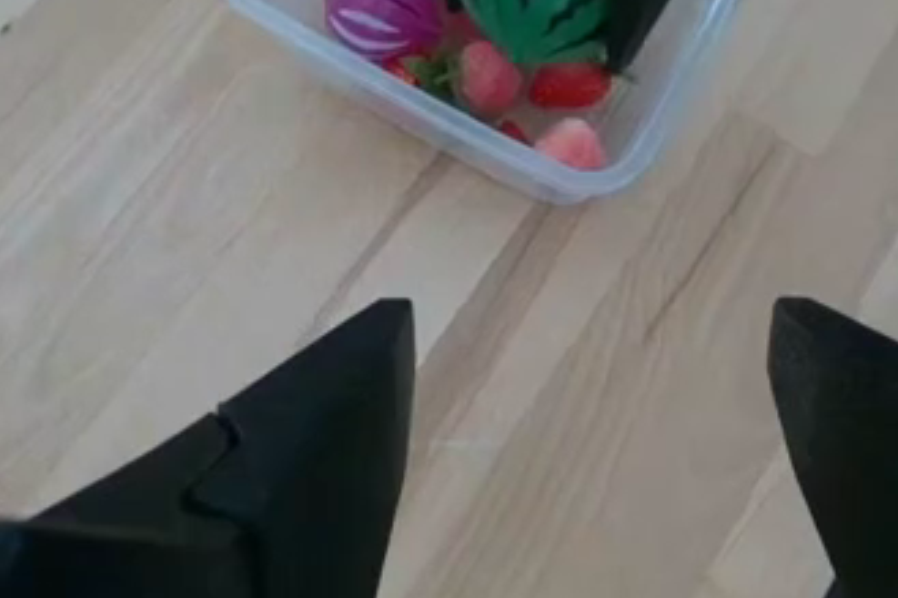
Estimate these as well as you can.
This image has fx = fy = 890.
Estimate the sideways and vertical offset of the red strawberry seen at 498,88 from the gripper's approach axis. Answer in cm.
left: 2.0 cm, down: 2.5 cm
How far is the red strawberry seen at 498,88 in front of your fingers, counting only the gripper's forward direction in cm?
around 24.3 cm
